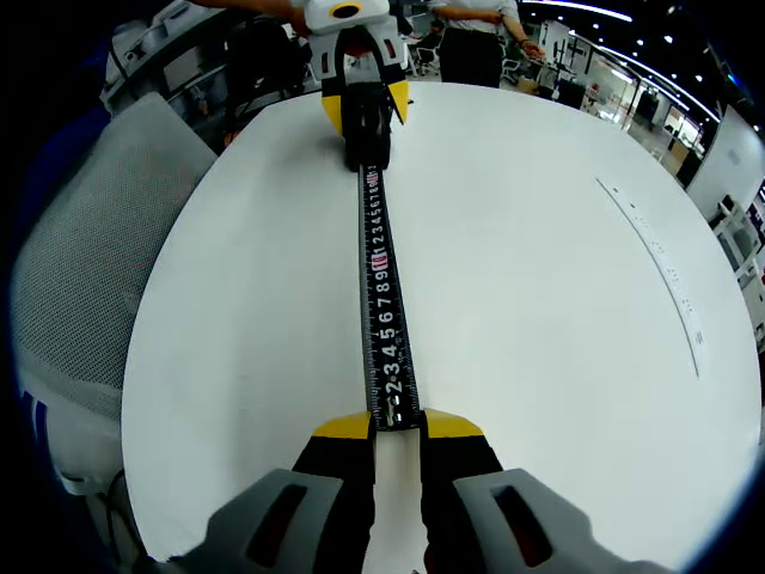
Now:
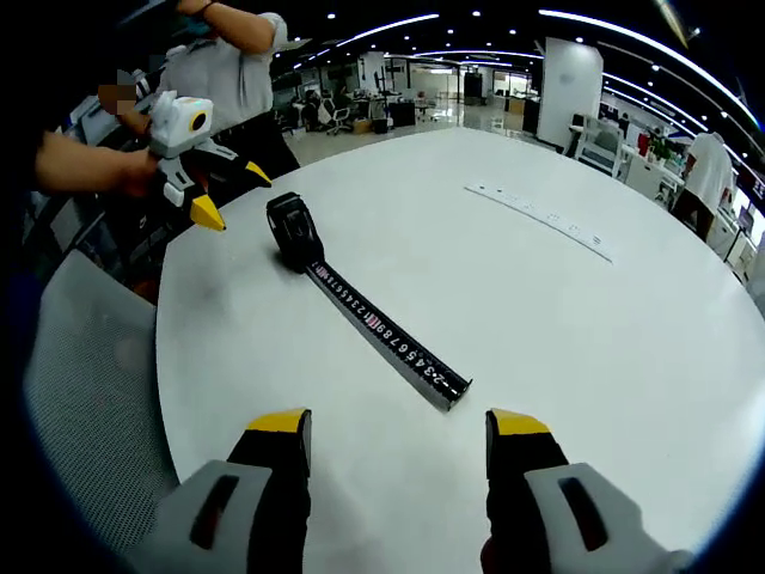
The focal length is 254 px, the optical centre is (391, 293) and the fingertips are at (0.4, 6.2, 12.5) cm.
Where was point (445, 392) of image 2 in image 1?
[386, 412]
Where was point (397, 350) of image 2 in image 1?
[376, 315]
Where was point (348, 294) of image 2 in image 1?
[378, 215]
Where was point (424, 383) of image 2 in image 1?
[373, 380]
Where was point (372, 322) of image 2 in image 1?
[378, 261]
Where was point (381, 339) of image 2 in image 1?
[372, 288]
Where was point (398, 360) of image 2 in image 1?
[368, 328]
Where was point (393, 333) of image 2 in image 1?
[390, 290]
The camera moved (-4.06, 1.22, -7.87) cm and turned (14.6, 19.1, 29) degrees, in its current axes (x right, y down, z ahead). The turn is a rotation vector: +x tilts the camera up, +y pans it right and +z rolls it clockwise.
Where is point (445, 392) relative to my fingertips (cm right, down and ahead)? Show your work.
Same point in image 1: (386, 412)
Lens distortion: small
Without the rotation = (386, 412) rotated by (-14.6, -19.1, -29) degrees = (384, 513)
Disparity in y = 513 - 392 = 121 px
Pixels from centre = 513 - 293 = 220 px
Depth = (focal length · move down - pixels from centre · move ahead) / disparity = (254 · 1.22 - 220 · (-7.87)) / 121 = (309.88 - (-1731.4)) / 121 = 2041.28 / 121 = 16.9 cm
Right of the camera ≈ 3.9 cm
Down from the camera ≈ 7.1 cm
Offset = (right, down, depth) - fingertips = (3.9, 7.1, 16.9) - (0.4, 6.2, 12.5) = (3.5, 0.9, 4.4) cm
Would closing now pinch that exact spot? no
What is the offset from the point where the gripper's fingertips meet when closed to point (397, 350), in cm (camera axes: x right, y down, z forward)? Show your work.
Same point in image 1: (376, 315)
Lens distortion: small
Without the rotation = (376, 315) rotated by (-14.6, -19.1, -29) degrees = (318, 413)
Disparity in x = 318 - 397 = -79 px
Pixels from centre = 318 - 391 = -73 px
Depth = (focal length · move right - pixels from centre · move ahead) / disparity = (254 · (-4.06) - (-73) · (-7.87)) / (-79) = (-1031.24 - 574.51) / (-79) = -1605.75 / (-79) = 20.3 cm
Right of the camera = (x - centre x) · depth / focal length = (397 - 391) · 20.3 / 254 = 0.5 cm
Down from the camera = (y - centre y) · depth / focal length = (350 - 293) · 20.3 / 254 = 4.6 cm
Offset = (right, down, depth) - fingertips = (0.5, 4.6, 20.3) - (0.4, 6.2, 12.5) = (0.1, -1.6, 7.8) cm
Would closing now pinch that exact spot? no
